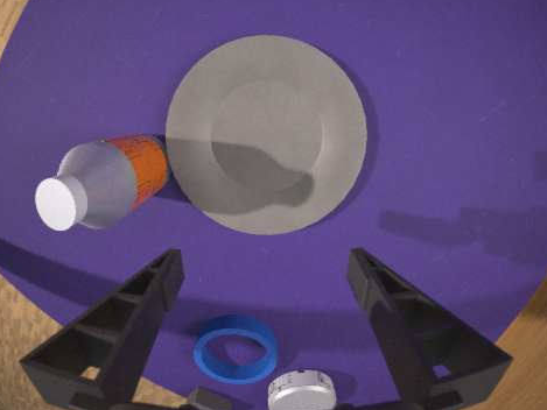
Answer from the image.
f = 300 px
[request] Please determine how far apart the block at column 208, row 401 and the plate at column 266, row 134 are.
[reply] Best guess: 34.1 centimetres.
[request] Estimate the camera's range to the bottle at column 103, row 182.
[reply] 16.1 centimetres or so.
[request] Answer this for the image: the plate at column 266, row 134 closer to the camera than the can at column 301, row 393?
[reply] yes
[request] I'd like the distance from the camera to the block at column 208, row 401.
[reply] Depth: 34.0 centimetres.
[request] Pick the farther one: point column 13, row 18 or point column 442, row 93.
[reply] Point column 13, row 18 is deeper.
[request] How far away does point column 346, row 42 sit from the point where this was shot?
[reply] Estimated at 24.1 centimetres.
